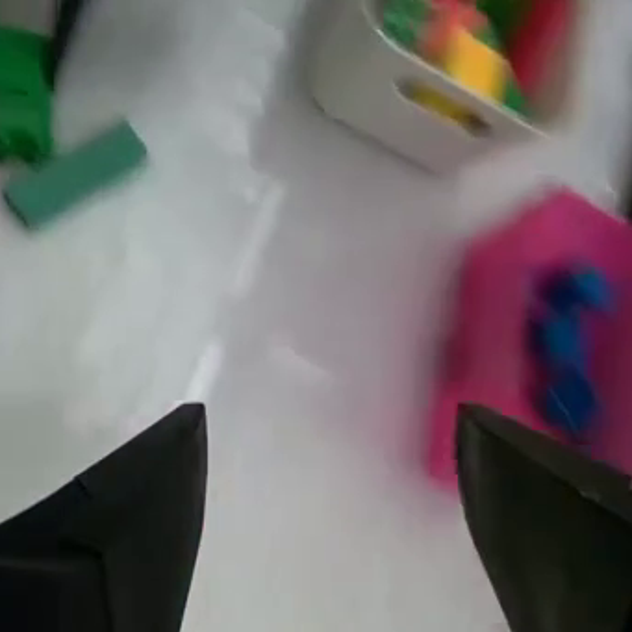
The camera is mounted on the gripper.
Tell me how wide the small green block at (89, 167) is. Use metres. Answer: Roughly 0.023 metres.
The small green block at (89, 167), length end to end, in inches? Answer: About 2.9 inches.
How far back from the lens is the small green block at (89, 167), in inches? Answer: About 11.7 inches from the camera.
